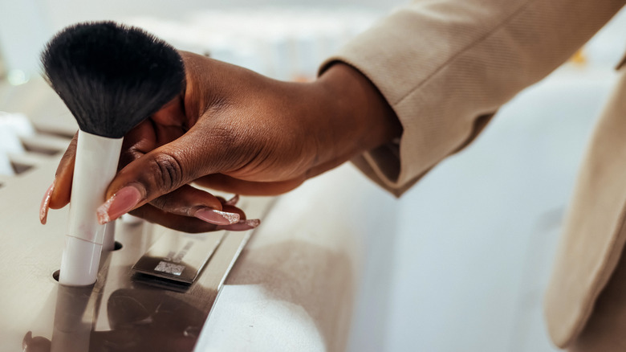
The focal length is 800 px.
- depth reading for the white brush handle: 37.0 cm
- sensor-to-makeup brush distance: 35.1 cm
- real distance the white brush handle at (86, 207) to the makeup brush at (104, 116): 4.7 cm
